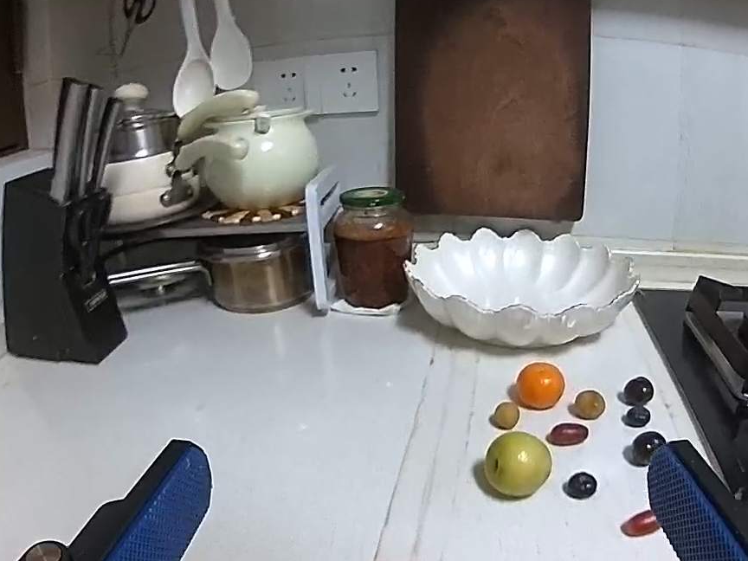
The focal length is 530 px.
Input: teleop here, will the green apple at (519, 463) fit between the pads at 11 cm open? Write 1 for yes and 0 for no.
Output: 1
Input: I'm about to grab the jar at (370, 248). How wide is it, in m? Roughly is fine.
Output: about 0.10 m
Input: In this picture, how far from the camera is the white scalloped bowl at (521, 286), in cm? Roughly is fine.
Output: about 74 cm
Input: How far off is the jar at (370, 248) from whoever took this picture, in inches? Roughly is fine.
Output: about 26 in
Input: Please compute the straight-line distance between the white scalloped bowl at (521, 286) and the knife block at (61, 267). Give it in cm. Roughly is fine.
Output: about 59 cm
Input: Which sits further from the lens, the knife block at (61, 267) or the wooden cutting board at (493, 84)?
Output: the wooden cutting board
